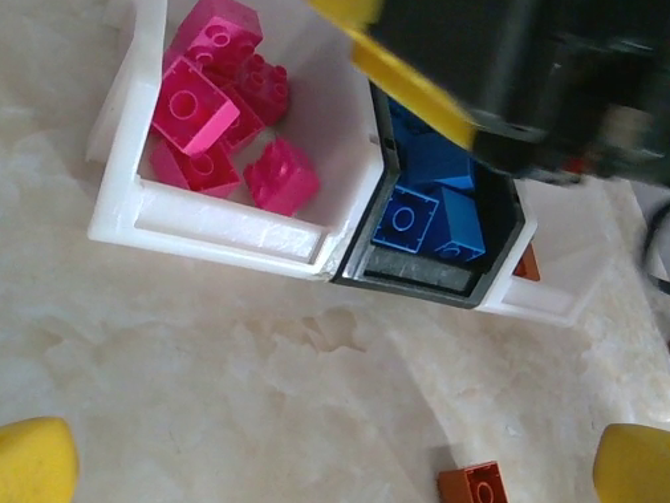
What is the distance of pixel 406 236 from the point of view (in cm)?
29.0

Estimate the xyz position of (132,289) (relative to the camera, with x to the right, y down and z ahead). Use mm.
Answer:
(-92, 17, 236)

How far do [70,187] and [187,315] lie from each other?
7.9 cm

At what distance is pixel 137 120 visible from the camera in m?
0.193

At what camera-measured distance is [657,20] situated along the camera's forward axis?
0.114 metres

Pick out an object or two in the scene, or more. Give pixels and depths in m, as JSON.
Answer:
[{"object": "black tray", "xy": [426, 283], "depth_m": 0.315}, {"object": "loose orange lego", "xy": [472, 497], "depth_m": 0.286}]

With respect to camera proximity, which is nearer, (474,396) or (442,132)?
(442,132)

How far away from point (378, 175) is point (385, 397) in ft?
0.427

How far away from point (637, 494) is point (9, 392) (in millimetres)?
201

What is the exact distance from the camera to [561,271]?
421 millimetres

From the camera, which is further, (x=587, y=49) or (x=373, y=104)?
(x=373, y=104)

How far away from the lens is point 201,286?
259 mm

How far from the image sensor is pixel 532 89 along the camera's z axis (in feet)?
0.389

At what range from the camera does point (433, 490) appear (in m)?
0.296

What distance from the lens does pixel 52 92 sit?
0.251 meters

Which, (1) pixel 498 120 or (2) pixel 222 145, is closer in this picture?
(1) pixel 498 120

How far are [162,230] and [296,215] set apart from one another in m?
0.090

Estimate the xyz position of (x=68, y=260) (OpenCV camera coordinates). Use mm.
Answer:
(-115, 4, 224)
